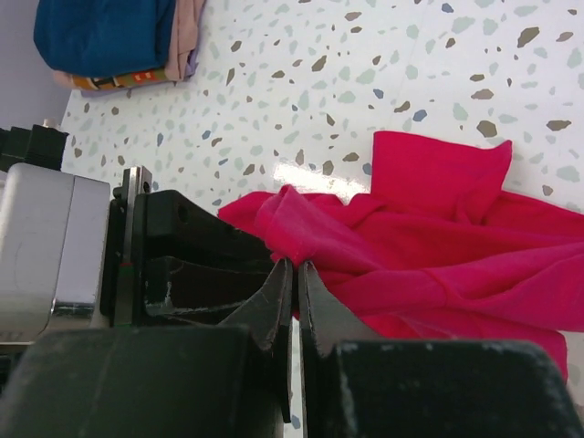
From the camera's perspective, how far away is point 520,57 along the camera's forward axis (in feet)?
1.20

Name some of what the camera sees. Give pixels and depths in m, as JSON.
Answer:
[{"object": "pale pink t-shirt", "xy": [190, 23], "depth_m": 0.512}]

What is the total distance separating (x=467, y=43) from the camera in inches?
15.27

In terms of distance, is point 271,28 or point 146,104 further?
point 146,104

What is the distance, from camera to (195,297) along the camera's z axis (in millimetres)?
149

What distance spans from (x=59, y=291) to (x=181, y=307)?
0.05 meters

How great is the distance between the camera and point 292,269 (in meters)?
0.13

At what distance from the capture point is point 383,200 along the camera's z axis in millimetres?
377

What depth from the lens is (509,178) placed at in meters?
0.36

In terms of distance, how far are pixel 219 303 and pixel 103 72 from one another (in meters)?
0.51

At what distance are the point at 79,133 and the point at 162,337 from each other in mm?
731

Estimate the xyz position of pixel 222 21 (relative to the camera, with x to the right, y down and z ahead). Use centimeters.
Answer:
(-11.5, -30.2, 53.0)

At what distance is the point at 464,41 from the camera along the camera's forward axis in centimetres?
38.9

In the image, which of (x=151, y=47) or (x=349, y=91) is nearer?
(x=349, y=91)

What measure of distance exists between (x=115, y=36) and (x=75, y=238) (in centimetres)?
51.4

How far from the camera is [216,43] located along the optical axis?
0.53m

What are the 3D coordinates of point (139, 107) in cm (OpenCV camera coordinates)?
(-26.1, -19.1, 58.1)

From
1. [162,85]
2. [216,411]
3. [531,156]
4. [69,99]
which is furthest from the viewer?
[69,99]
